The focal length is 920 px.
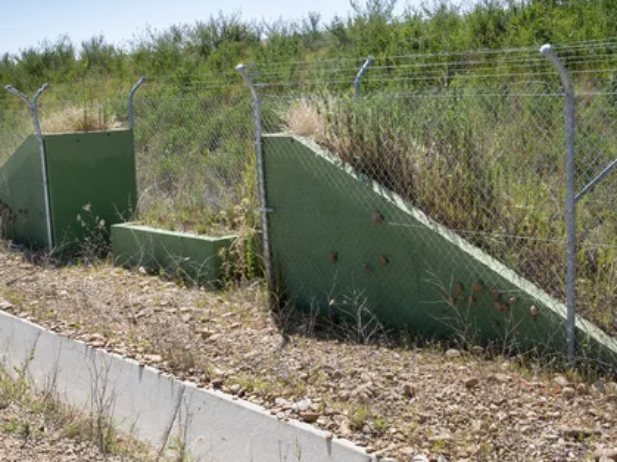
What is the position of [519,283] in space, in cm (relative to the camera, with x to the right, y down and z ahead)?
(148, 37, 648)

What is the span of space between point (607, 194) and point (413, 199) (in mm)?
2273

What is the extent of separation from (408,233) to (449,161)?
0.78 metres

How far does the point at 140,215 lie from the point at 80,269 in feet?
3.08

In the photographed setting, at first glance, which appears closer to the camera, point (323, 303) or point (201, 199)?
point (323, 303)

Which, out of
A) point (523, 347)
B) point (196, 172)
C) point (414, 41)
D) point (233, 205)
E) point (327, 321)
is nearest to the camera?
point (523, 347)

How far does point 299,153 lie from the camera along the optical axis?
800 cm

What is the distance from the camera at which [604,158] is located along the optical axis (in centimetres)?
912

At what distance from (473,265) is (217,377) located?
6.67 feet

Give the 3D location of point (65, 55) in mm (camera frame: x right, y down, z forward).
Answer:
(-7361, -5329, 28060)

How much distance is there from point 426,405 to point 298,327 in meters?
2.16

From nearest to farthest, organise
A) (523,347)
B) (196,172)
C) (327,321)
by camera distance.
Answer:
(523,347)
(327,321)
(196,172)

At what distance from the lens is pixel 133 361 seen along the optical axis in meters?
7.08

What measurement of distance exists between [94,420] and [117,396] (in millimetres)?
595

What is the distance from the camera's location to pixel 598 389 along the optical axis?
584 centimetres

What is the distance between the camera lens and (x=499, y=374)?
6152 mm

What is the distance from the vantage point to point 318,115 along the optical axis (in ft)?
27.0

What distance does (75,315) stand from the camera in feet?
27.8

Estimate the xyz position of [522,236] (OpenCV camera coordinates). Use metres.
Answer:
(1.61, 0.04, 6.97)

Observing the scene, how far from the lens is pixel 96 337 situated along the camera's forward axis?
7.73m

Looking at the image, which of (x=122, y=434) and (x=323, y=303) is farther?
(x=323, y=303)

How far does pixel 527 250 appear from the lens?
22.1ft
